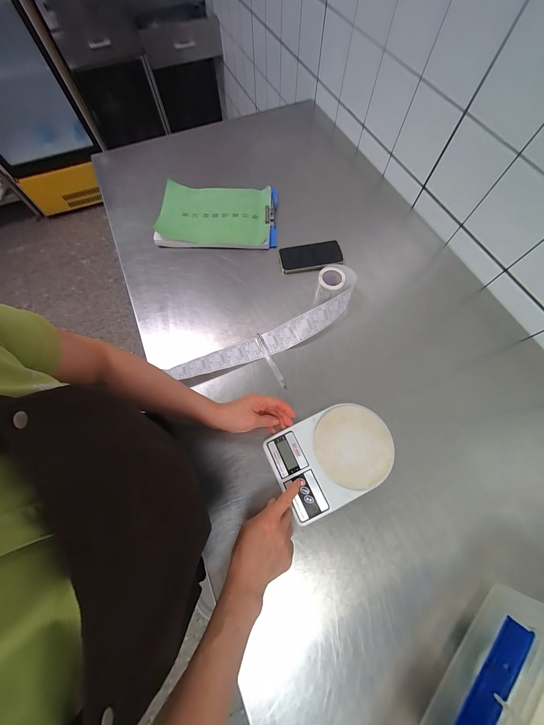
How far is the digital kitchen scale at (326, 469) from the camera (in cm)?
43.2
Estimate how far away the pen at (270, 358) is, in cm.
50.5
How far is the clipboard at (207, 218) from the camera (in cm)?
63.7
